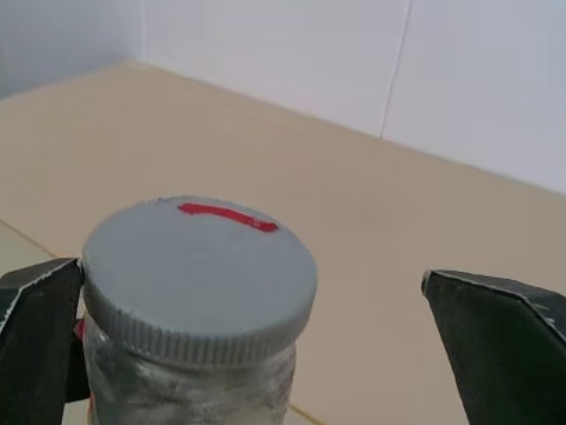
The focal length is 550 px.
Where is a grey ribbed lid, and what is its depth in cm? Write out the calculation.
Position in the image: (198, 278)
Endpoints: (86, 282), (315, 282)
Apparent span = 315 - 86 = 229 px
Physical span ≈ 3.9 cm
Distance = focal length · physical span / apparent span = 550 · 3.9 / 229 = 9.4 cm
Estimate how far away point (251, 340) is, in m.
0.08
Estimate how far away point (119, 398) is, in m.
0.09
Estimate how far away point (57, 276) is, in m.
0.08
